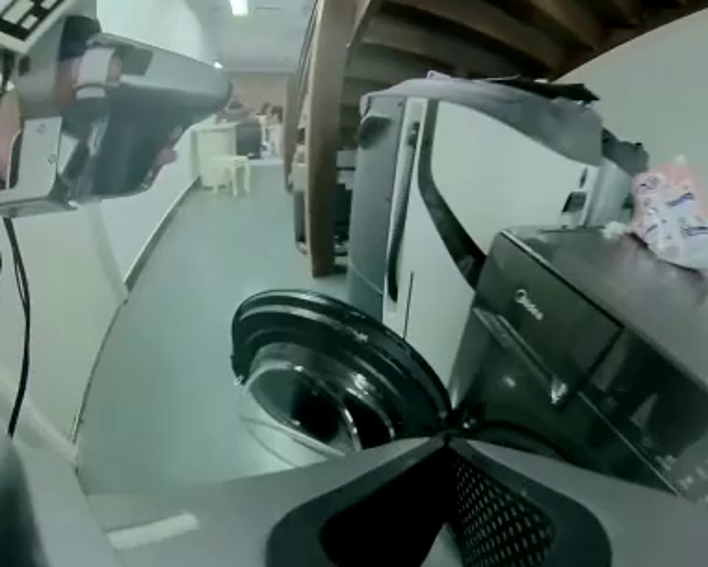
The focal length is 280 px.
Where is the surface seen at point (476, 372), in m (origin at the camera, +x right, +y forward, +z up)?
(0.186, 0.395, -0.141)

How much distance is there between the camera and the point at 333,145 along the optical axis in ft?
4.763

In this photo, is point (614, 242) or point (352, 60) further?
point (352, 60)

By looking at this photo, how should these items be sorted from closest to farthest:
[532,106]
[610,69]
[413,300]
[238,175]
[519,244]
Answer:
[519,244] → [532,106] → [413,300] → [610,69] → [238,175]

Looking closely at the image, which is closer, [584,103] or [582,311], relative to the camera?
[582,311]

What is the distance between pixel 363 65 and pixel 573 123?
4.474ft

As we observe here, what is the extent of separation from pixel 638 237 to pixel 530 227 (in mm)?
309

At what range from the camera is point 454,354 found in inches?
27.59

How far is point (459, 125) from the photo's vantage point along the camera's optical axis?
51.9cm

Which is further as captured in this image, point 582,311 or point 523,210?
point 523,210

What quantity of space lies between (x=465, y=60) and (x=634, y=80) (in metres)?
0.953

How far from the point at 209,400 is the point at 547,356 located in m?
1.238

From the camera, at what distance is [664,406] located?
0.122 m

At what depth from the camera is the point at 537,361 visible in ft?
0.861

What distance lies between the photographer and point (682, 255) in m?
0.265

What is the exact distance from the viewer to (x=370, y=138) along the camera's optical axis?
0.787 m

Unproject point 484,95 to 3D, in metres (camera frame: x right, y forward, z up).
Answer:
(0.239, 0.480, 0.396)

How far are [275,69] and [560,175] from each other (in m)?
4.861

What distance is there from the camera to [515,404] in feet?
1.000

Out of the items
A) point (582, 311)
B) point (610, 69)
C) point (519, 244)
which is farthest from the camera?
point (610, 69)

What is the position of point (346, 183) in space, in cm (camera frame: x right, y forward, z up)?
(-6.7, 186.7, 65.9)

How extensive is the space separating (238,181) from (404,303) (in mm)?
3408

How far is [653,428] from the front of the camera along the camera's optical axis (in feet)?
0.423
